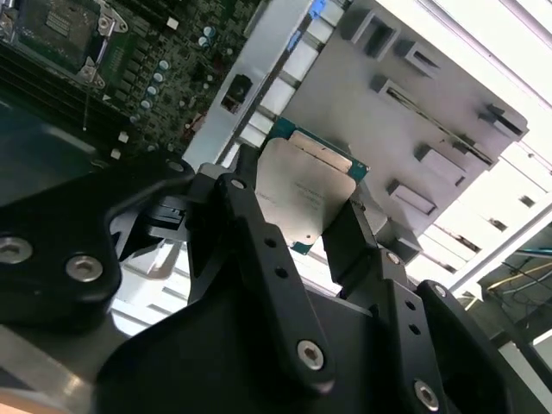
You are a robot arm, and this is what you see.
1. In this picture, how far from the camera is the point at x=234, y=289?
~0.08m
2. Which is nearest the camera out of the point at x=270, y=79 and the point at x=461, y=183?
the point at x=270, y=79
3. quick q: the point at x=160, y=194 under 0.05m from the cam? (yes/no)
no
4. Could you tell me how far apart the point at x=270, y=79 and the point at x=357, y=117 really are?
~0.09m
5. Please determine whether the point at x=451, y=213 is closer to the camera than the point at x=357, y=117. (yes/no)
no
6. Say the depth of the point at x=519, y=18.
~0.30m
